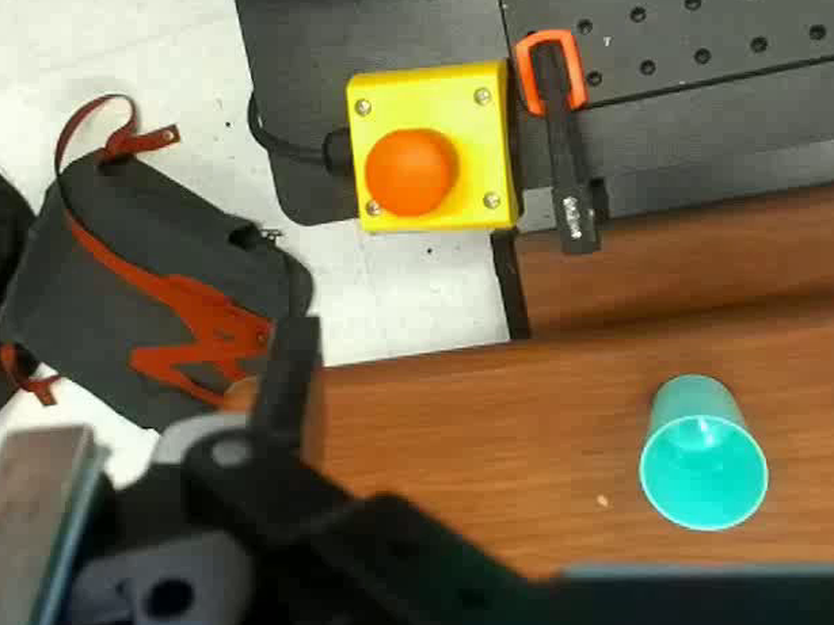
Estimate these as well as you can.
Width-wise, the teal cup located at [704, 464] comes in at 0.048 m.
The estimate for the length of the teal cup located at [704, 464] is 0.069 m.
